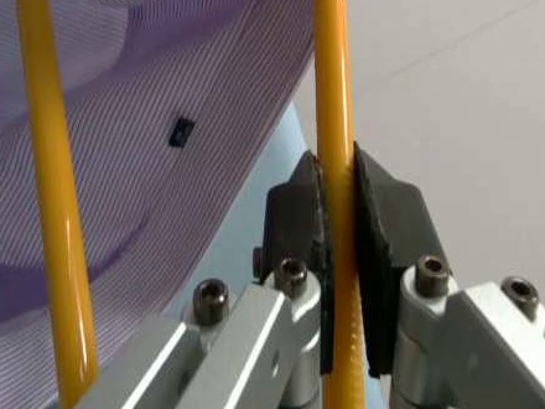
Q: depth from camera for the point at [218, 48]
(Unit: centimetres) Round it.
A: 18 cm
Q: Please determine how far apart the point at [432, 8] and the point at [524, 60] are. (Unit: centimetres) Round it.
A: 18 cm
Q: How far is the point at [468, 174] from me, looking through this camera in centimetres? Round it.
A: 66 cm
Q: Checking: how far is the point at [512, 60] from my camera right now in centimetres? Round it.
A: 68 cm
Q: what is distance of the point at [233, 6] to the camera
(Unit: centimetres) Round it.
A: 18 cm
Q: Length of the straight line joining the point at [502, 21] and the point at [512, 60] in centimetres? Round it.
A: 6 cm
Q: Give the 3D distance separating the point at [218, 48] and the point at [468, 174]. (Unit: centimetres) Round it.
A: 59 cm
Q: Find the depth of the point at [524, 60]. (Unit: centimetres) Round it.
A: 67 cm
